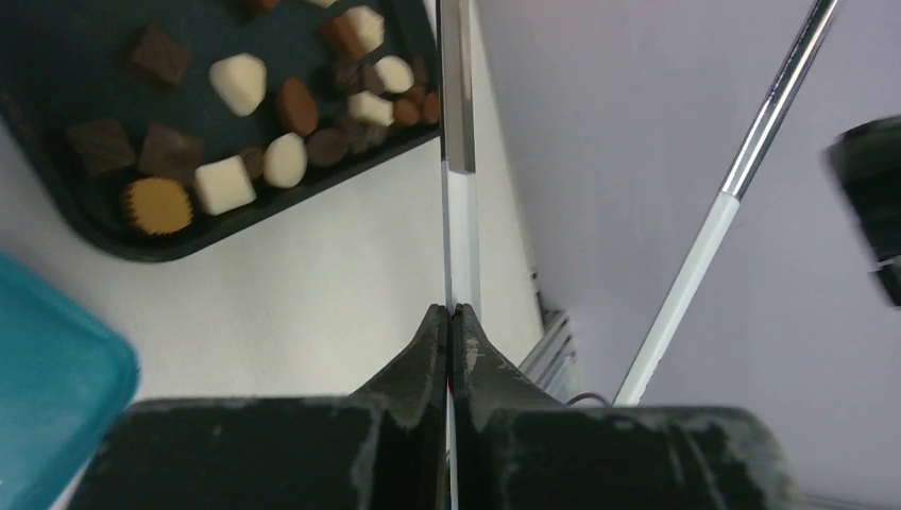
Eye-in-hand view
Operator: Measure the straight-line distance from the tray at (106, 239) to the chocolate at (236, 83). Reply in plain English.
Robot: The actual distance between the tray and the chocolate is close to 120mm.
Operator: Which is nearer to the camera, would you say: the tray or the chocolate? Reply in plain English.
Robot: Between the tray and the chocolate, the one closer to the camera is the tray.
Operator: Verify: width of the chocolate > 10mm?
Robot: Yes.
